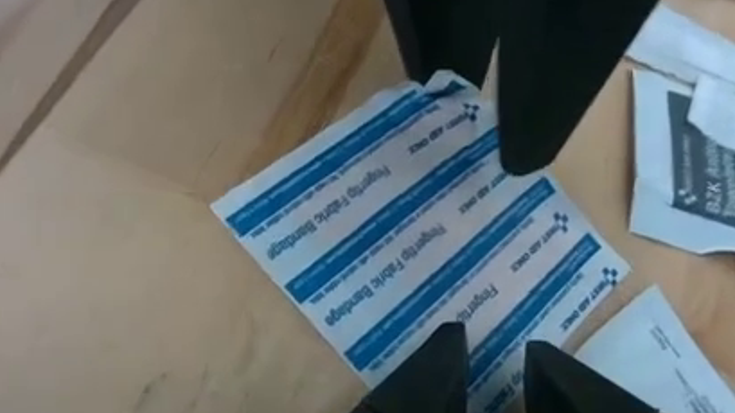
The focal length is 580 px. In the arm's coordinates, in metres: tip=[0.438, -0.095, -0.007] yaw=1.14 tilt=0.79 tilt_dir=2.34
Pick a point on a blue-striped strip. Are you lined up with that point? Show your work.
Blue-striped strip: pixel (451, 275)
Going straight down, the gripper lands at: (488, 363)
Offset right in the picture ≈ -0.006 m
Offset up in the picture ≈ 0.017 m
Picture right, in the arm's axes = (cos(yaw), sin(yaw)) = (cos(1.14), sin(1.14)) = (0.418, 0.909)
Picture up, in the arm's axes = (-sin(yaw), cos(yaw)) = (-0.909, 0.418)
Move = offset right · picture right + offset up · picture up = -0.006 · (0.418, 0.909) + 0.017 · (-0.909, 0.418) = (-0.018, 0.002) m
New position = tip + move = (0.438, -0.095) + (-0.018, 0.002) = (0.420, -0.093) m
Length of the move = √((-0.018)² + 0.002²) = 0.018 m
Lined up (within 0.02 m)? 0.018 < 0.02, so yes
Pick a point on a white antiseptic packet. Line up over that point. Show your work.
White antiseptic packet: pixel (714, 205)
Going straight down, the gripper lands at: (488, 363)
Offset right in the picture ≈ 0.060 m
Offset up in the picture ≈ 0.042 m
Picture right, in the arm's axes = (cos(yaw), sin(yaw)) = (cos(1.14), sin(1.14)) = (0.418, 0.909)
Picture up, in the arm's axes = (-sin(yaw), cos(yaw)) = (-0.909, 0.418)
Move = offset right · picture right + offset up · picture up = 0.060 · (0.418, 0.909) + 0.042 · (-0.909, 0.418) = (-0.013, 0.072) m
New position = tip + move = (0.438, -0.095) + (-0.013, 0.072) = (0.425, -0.023) m
Length of the move = √((-0.013)² + 0.072²) = 0.073 m
Lined up to begin with (within 0.02 m)? 0.073 ≥ 0.02, so no
